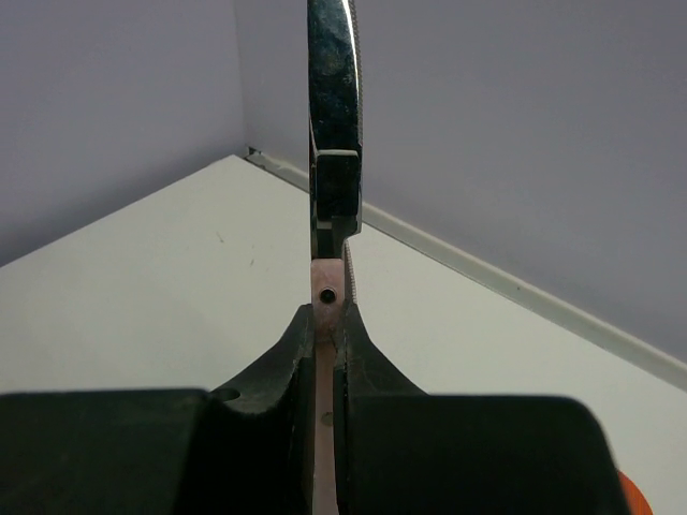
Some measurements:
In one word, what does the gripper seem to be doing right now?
holding

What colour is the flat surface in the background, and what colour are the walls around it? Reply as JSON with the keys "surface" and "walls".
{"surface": "white", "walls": "grey"}

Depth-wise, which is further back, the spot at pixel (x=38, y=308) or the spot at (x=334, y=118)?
From the camera's viewpoint, the farther of the spot at pixel (x=38, y=308) and the spot at (x=334, y=118) is the spot at pixel (x=38, y=308).

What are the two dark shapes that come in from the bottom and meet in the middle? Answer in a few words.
the gripper's fingers

